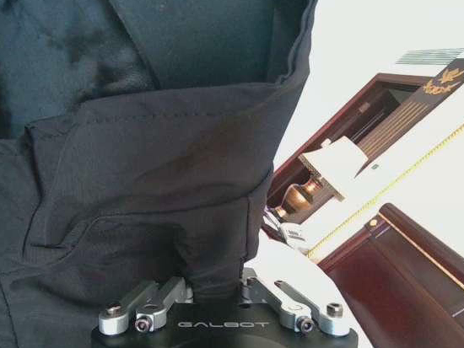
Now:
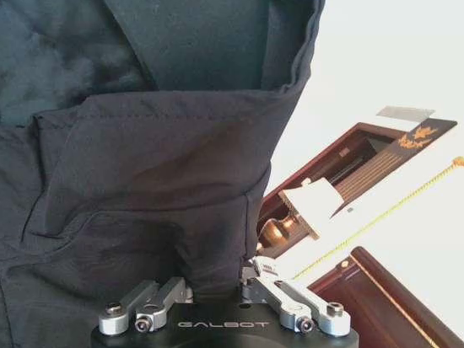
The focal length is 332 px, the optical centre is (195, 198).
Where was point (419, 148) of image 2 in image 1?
[447, 93]
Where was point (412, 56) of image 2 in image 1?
out of view
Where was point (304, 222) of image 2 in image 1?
[328, 183]
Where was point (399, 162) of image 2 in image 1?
[425, 110]
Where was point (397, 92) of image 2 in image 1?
[419, 34]
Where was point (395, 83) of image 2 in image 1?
[416, 25]
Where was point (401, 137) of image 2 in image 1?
[427, 84]
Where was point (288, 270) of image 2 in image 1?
[316, 233]
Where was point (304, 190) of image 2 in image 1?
[325, 152]
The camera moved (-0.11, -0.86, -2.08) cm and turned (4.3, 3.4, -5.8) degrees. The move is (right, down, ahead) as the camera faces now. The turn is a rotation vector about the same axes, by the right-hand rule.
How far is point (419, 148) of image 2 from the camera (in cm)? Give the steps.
In image 1: (447, 93)
Lens distortion: small
With the camera's turn undone = (447, 93) rotated by (-4.3, -3.4, 5.8) degrees = (421, 147)
Parallax in x = 421 - 419 = 2 px, too small to triangulate
Estimated depth ≈ 237.9 cm
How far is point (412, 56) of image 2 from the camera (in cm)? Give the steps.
In image 1: out of view, so can't triangulate
Estimated depth ≈ 265.4 cm
